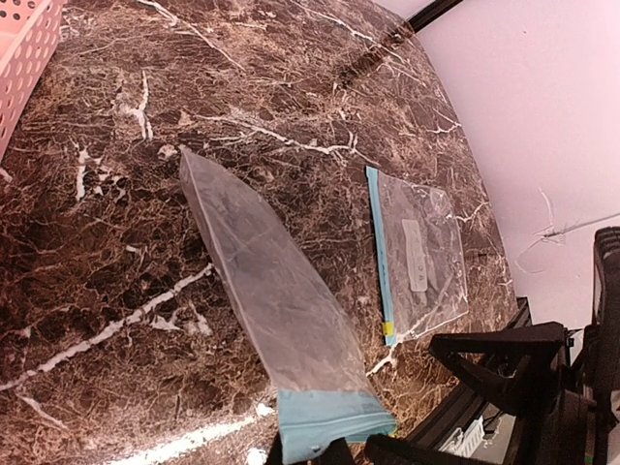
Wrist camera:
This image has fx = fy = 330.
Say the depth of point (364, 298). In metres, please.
~0.322 metres
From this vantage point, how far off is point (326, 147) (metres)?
~0.349 metres
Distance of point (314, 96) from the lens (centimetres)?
~36.2 centimetres
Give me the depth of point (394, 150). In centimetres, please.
~43.0 centimetres
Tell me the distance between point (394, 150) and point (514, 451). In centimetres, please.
~38.2 centimetres
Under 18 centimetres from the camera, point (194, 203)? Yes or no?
No
